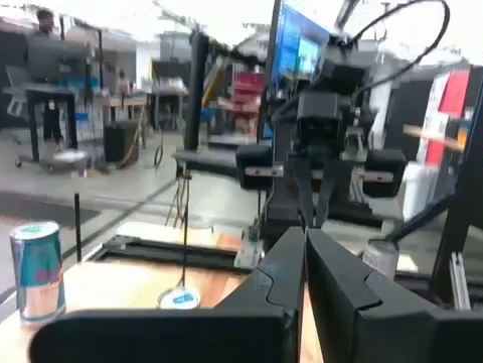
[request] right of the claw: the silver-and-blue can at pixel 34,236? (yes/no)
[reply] no
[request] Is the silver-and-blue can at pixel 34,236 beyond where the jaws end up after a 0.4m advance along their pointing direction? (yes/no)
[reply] no
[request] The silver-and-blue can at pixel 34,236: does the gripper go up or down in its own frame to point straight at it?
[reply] down
